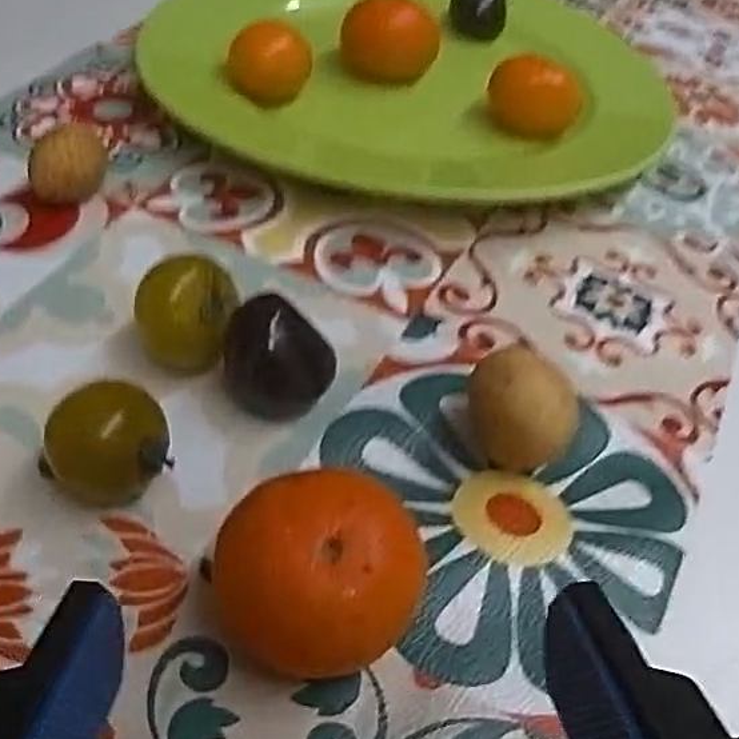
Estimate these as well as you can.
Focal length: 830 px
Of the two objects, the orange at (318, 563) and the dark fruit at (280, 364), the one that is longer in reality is the orange.
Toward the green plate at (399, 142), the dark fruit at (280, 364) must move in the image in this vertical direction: up.
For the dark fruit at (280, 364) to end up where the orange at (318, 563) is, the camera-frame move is 10 millimeters to the right, 35 millimeters down and 49 millimeters back.
